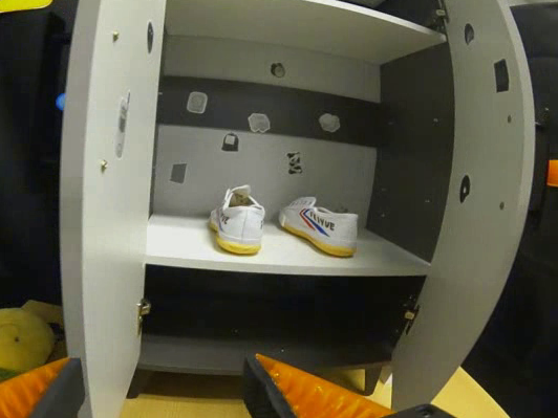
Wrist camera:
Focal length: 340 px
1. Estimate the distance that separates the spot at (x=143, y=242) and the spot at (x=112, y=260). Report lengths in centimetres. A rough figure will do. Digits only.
16
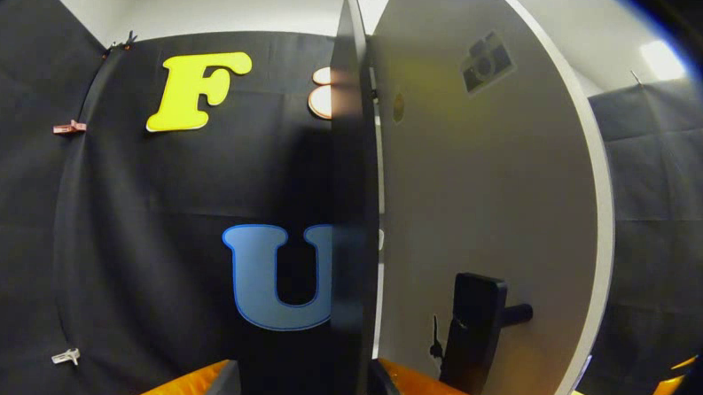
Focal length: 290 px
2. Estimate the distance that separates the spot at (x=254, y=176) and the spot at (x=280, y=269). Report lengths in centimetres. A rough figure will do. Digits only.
27
